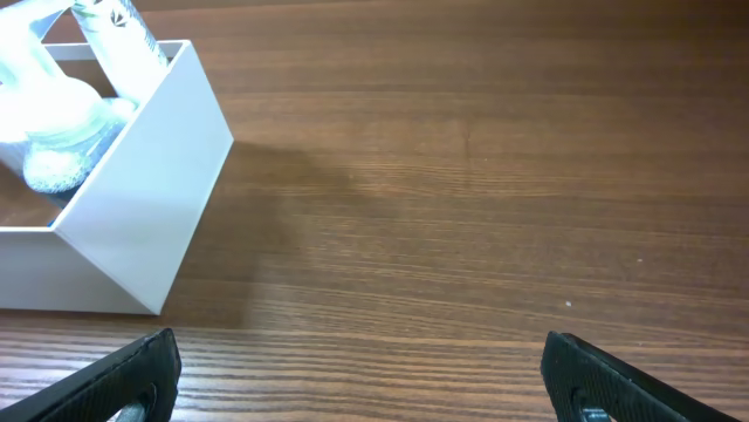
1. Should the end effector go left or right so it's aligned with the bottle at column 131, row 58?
Confirmed: left.
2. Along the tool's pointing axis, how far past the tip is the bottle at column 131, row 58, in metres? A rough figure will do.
I'd say 0.19 m.
